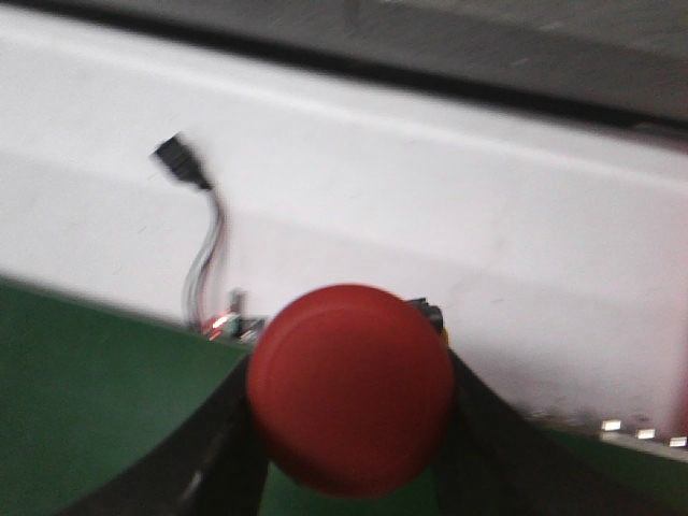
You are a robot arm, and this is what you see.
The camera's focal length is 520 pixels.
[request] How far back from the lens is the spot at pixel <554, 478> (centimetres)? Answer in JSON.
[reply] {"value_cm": 6.6}
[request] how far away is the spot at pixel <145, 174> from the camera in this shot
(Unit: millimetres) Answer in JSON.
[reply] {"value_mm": 336}
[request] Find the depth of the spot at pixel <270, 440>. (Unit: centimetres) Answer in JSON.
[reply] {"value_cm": 8.9}
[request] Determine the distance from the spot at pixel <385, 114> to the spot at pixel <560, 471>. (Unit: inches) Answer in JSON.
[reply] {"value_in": 11.3}
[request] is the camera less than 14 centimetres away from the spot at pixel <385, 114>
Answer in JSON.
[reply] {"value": false}
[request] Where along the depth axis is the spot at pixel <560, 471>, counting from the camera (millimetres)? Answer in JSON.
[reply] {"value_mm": 68}
